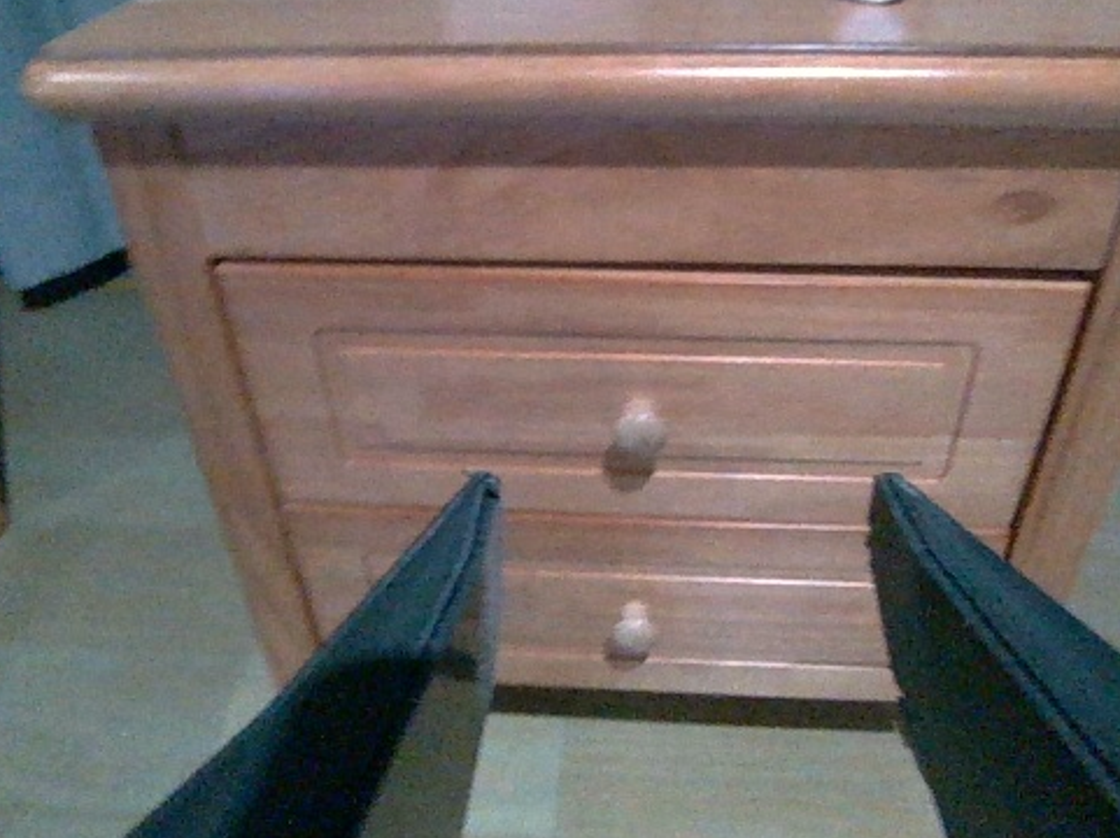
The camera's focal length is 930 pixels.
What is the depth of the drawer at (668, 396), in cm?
44.5
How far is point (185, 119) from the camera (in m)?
0.373
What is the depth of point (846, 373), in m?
0.423
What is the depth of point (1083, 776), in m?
0.063
